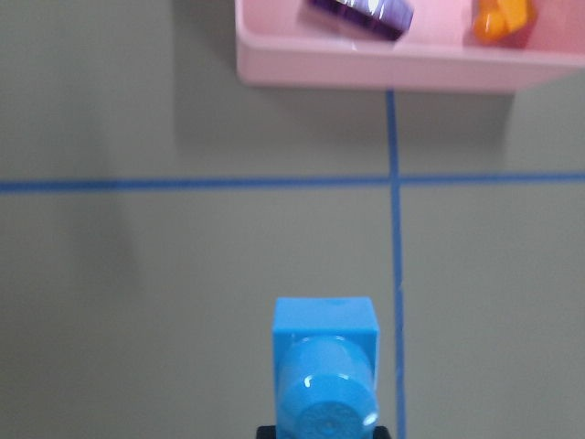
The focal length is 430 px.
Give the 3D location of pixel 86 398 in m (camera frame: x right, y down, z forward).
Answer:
(-0.177, 0.151, 0.364)

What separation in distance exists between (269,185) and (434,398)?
0.893ft

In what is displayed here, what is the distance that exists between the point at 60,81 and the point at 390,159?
309mm

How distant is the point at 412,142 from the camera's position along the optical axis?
43.1 cm

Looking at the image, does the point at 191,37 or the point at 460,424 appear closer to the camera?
the point at 191,37

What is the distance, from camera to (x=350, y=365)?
14.5cm

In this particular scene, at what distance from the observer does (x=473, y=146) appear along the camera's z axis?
445 mm

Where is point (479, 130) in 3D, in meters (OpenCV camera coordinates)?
(0.196, -0.096, 0.447)

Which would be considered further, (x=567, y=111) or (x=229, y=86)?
(x=567, y=111)

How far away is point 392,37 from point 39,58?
1.049 ft

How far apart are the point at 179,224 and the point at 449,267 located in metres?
0.27

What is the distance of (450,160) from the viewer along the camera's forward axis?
43.9cm

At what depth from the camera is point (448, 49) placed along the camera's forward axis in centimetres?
43.9

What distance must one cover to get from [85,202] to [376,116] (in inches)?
11.09

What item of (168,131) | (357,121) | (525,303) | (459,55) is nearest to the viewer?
(459,55)

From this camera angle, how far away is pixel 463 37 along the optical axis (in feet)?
1.45

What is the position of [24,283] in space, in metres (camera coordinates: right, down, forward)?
(-0.226, 0.052, 0.356)

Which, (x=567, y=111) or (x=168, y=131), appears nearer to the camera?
(x=168, y=131)

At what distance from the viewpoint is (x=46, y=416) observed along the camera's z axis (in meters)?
0.36

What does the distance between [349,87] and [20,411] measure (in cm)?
41.0

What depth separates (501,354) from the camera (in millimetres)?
447

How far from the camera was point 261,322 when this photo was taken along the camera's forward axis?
39.6cm

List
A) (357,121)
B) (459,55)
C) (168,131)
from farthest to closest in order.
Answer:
(357,121), (168,131), (459,55)
